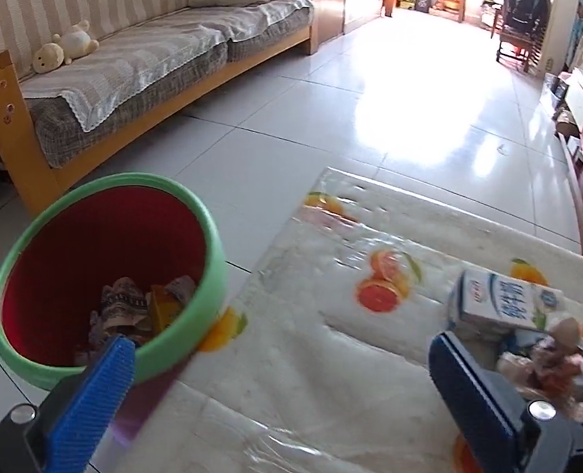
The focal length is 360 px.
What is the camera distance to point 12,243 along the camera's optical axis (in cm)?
92.3

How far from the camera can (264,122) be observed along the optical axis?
1412 millimetres

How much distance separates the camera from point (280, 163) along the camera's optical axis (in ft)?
3.954

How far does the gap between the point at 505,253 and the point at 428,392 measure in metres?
0.191

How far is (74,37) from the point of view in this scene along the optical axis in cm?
101.4

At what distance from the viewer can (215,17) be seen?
1333mm

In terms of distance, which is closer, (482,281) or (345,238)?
(482,281)

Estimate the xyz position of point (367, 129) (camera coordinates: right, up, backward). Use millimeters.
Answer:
(306, 432, -1392)

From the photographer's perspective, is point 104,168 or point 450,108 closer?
point 104,168

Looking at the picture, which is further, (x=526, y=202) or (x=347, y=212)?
(x=526, y=202)

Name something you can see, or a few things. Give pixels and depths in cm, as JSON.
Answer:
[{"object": "crumpled wrapper", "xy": [559, 359], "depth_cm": 17.2}, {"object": "striped sofa", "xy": [145, 37], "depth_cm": 116.5}, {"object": "low table", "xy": [286, 424], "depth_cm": 22.9}]

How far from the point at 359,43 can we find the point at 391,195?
2360mm

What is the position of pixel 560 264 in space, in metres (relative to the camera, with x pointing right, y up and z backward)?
(0.310, -0.032, -0.330)

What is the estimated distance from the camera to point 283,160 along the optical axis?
121.8 cm

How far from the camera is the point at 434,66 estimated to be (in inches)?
81.03

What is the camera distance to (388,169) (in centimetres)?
119.8

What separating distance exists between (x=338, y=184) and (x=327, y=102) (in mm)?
1264

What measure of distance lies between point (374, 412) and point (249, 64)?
1.606 m
